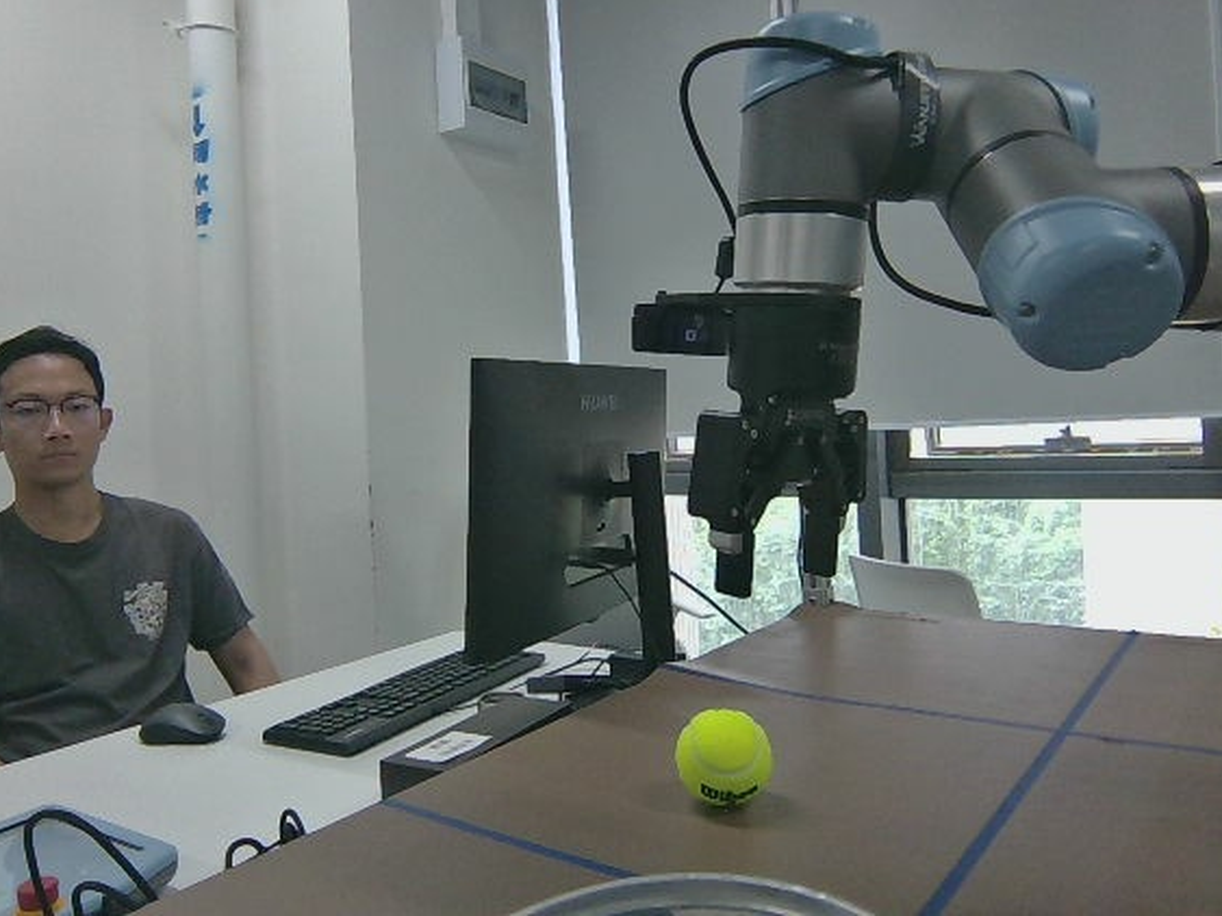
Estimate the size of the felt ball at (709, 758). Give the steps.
True size ≈ 6.7 cm
Opposite edges: (676, 758), (771, 758)
Size in pixels = 771 - 676 = 95 px
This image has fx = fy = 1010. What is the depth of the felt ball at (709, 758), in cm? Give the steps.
Depth = focal length · true size / size in pixels = 1010 · 6.7 / 95 = 71.2 cm
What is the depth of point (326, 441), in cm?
237.5
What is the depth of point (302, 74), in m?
2.418
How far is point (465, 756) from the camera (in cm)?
94.3
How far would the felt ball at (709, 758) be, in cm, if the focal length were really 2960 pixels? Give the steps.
Depth = focal length · true size / size in pixels = 2960 · 6.7 / 95 = 208.8 cm
